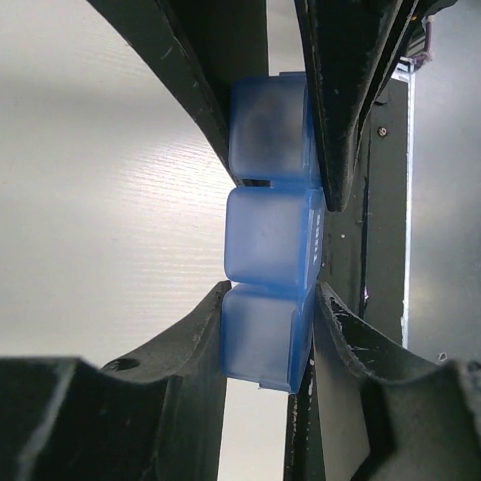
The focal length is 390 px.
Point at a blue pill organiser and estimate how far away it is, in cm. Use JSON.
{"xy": [276, 220], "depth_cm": 10.4}
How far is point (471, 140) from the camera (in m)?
0.52
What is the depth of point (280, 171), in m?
0.10
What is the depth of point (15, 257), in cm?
27.3
